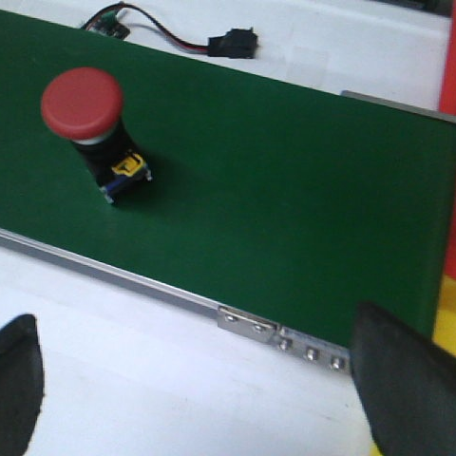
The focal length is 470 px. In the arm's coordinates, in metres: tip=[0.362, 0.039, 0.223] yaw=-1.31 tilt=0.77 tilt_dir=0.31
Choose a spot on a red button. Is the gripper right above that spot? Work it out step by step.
Red button: at (85, 103)
Spot straight below the gripper: (218, 392)
Error right in the image ≈ -0.055 m
Error up in the image ≈ 0.119 m
Image right, in the arm's axes = (cos(yaw), sin(yaw)) = (cos(-1.31), sin(-1.31)) = (0.258, -0.966)
Image up, in the arm's axes = (-sin(yaw), cos(yaw)) = (0.966, 0.258)
Move = error right × image right + error up × image up = -0.055 × (0.258, -0.966) + 0.119 × (0.966, 0.258) = (0.101, 0.084) m
New position = tip + move = (0.362, 0.039) + (0.101, 0.084) = (0.463, 0.123) m
Distance to move = √(0.101² + 0.084²) = 0.131 m
Lined up (within 0.02 m)? 0.131 ≥ 0.02, so no
